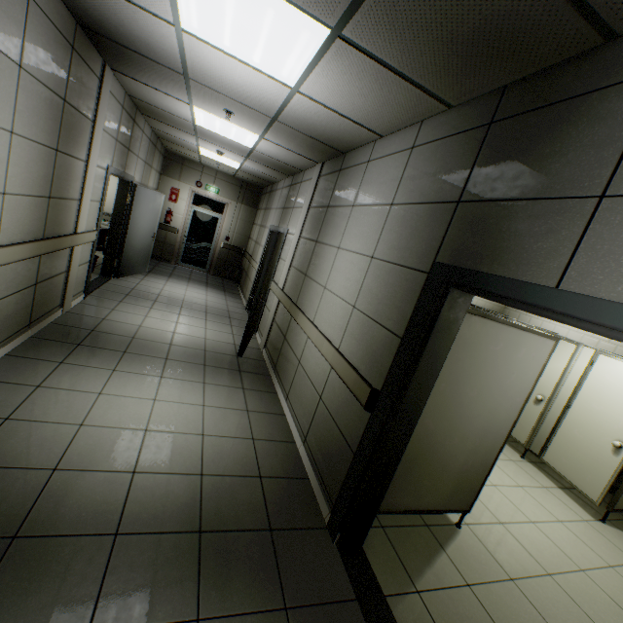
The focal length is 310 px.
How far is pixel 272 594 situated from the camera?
1882 mm

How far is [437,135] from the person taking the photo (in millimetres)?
2391

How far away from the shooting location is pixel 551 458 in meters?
4.48

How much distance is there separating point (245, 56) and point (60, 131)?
215 cm

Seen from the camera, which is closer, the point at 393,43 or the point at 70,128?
the point at 393,43

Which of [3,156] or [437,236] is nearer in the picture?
[437,236]

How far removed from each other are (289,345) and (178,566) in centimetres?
275

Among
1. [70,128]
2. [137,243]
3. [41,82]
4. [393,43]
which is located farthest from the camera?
[137,243]

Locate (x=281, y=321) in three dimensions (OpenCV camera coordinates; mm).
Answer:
(-471, 162, 4945)

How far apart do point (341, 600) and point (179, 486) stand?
136cm

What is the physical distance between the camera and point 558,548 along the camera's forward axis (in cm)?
312

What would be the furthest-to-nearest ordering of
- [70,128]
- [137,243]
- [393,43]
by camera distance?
[137,243], [70,128], [393,43]

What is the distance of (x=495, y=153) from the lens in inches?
72.4

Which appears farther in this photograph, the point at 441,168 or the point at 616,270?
the point at 441,168

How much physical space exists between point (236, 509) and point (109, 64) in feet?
16.7

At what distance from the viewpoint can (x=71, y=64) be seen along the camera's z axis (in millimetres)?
3082

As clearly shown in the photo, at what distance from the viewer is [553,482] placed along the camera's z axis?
4.44 meters

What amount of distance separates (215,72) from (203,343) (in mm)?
3597

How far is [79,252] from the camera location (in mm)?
4441

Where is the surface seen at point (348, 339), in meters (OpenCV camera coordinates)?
(0.34, 0.26, 2.91)

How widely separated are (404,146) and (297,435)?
305cm

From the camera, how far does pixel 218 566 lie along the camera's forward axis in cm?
193

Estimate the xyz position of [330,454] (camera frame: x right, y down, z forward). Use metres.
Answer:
(0.17, 1.25, 2.72)
